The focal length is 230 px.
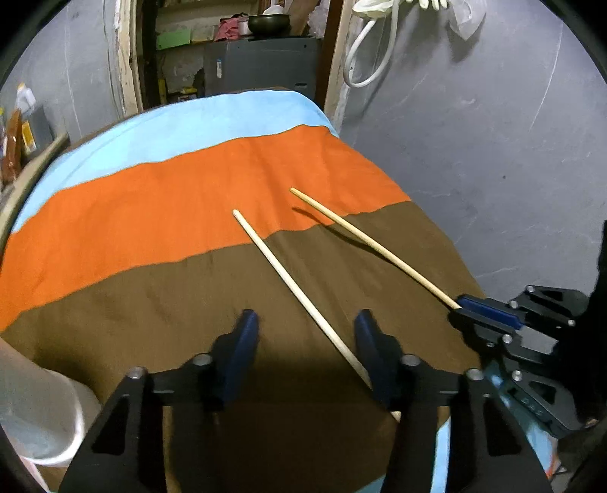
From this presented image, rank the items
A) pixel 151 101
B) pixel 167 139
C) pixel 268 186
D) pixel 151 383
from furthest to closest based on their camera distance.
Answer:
pixel 151 101 → pixel 167 139 → pixel 268 186 → pixel 151 383

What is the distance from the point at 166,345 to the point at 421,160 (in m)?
0.813

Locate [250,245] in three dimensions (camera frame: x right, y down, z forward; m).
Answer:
(-0.036, -0.007, 0.153)

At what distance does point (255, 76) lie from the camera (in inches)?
32.08

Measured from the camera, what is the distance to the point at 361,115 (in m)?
0.811

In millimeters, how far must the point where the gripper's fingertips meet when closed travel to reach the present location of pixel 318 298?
13

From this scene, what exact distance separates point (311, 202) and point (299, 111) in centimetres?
20.6

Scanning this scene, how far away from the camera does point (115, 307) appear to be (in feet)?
0.362

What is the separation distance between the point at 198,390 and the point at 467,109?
0.758m

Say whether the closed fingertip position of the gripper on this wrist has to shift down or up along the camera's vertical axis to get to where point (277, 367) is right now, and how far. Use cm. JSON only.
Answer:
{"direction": "down", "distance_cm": 2.2}

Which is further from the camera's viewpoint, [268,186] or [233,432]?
[268,186]

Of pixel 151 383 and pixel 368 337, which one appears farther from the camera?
pixel 368 337

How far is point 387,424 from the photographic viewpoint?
0.307 ft

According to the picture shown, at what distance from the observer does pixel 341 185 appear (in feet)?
0.700

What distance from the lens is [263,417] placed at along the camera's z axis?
91 mm

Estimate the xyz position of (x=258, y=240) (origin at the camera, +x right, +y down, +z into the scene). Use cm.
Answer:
(-3.1, -1.0, 15.2)

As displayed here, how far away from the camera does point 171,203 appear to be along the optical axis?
170 millimetres

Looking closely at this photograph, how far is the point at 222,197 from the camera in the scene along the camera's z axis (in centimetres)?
18.0

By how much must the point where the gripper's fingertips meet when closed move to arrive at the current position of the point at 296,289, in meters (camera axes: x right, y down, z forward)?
(-0.005, -0.015, 0.003)

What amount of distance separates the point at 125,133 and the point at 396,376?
38.7 cm

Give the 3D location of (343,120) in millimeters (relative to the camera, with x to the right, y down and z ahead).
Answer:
(156, -550, 824)

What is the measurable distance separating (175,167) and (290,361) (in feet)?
0.705

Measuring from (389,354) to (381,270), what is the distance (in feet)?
0.264

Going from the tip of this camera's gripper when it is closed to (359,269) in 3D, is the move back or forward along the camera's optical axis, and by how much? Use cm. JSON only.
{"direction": "forward", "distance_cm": 2.2}

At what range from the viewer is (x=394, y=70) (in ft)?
1.872

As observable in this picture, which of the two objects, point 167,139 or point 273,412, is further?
point 167,139

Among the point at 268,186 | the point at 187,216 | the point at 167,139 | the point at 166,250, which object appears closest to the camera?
the point at 166,250
